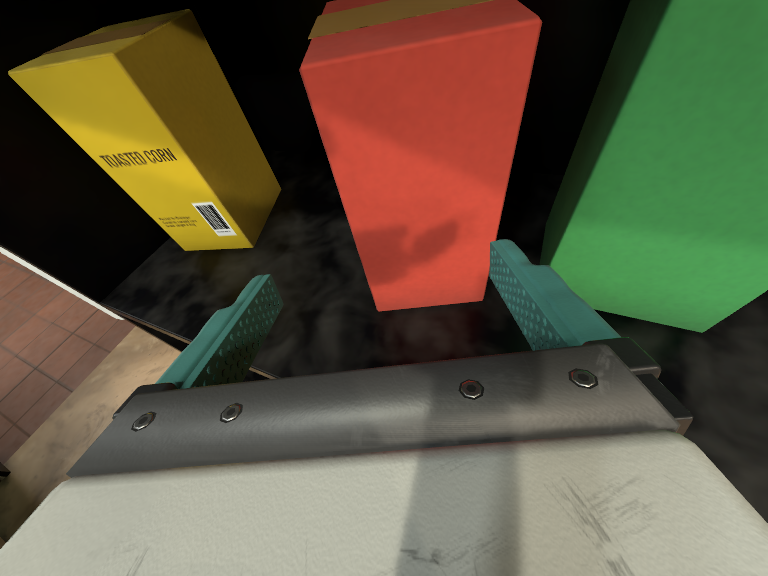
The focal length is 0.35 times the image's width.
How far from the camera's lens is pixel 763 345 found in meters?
0.215

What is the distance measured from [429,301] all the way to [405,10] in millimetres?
197

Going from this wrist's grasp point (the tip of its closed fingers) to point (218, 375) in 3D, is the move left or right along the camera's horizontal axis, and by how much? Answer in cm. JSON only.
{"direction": "left", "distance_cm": 5.6}

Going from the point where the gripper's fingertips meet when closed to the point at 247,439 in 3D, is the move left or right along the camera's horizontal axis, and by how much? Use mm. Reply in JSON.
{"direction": "left", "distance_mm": 24}

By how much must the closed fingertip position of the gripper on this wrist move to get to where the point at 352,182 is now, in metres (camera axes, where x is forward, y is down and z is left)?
(0.016, -0.054, 0.016)

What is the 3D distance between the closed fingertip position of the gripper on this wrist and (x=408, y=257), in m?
0.073

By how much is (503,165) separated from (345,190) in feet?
0.295

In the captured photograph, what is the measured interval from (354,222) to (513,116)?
10.4cm

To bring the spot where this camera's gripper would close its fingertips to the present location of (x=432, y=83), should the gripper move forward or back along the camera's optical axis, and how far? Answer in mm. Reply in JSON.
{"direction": "back", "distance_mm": 22}

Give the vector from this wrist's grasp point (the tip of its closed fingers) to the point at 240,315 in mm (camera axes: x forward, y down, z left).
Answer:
(-30, 18, 57)

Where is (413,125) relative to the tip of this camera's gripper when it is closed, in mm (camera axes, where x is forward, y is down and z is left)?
(-8, -73, -17)

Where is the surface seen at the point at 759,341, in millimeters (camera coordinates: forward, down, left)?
(217, 40, -278)

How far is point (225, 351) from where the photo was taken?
0.356 ft

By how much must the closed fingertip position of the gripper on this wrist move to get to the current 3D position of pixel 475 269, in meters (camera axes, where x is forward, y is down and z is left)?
(0.082, -0.008, -0.075)

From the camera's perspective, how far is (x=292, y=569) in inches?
1.50

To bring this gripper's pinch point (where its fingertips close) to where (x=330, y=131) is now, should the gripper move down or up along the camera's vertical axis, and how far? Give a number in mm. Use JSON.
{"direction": "up", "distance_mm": 71}

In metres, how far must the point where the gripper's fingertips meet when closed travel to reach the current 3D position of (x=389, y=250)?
0.065

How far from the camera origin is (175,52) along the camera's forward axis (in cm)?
25.8

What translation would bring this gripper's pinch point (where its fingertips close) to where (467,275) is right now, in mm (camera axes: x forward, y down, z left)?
(88, -3, -70)

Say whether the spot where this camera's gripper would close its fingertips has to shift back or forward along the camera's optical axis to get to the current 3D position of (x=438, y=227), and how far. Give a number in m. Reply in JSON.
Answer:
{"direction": "forward", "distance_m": 0.045}
